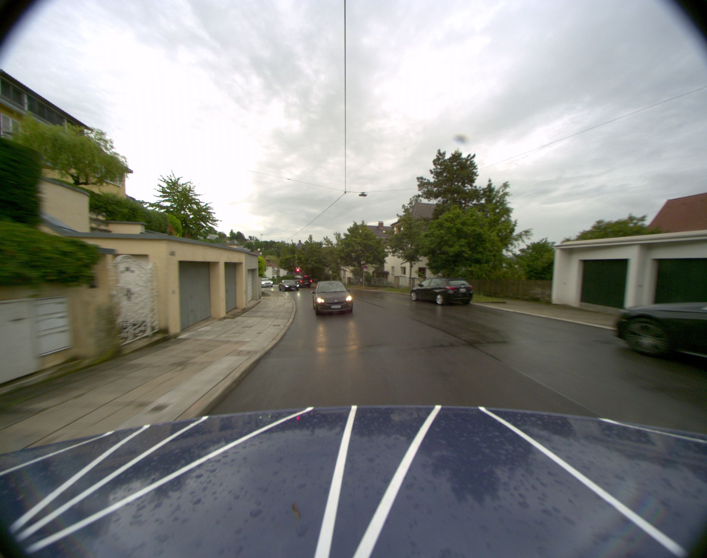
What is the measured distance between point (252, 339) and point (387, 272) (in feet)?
110

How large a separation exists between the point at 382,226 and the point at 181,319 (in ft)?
156

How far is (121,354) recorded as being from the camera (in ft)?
16.6

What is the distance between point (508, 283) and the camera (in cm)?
1645

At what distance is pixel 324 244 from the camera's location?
3889 cm

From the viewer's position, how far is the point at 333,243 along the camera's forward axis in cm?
3763

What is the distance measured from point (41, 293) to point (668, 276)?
17327mm

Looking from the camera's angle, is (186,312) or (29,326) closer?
(29,326)

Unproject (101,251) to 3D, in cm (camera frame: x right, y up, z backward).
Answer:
(-584, 69, -572)

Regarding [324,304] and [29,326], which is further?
[324,304]

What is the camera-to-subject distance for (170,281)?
619 centimetres

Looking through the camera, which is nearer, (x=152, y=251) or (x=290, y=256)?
(x=152, y=251)

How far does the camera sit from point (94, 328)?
4.29 metres

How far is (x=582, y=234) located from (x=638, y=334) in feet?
47.7

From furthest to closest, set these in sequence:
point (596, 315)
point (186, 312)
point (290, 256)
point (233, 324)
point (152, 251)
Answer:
point (290, 256) → point (596, 315) → point (233, 324) → point (186, 312) → point (152, 251)

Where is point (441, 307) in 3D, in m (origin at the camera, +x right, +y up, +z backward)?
(4.44, -1.34, -12.74)

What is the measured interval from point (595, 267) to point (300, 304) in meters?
16.2

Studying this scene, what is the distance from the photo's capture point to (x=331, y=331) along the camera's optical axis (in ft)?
26.2

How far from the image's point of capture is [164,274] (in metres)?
5.96

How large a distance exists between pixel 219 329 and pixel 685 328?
1051 cm

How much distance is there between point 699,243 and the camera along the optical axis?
8.12m

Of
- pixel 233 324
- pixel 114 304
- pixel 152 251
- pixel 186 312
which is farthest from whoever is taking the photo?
pixel 233 324

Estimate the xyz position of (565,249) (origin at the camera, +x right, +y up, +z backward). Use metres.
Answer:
(10.72, 1.62, -12.67)
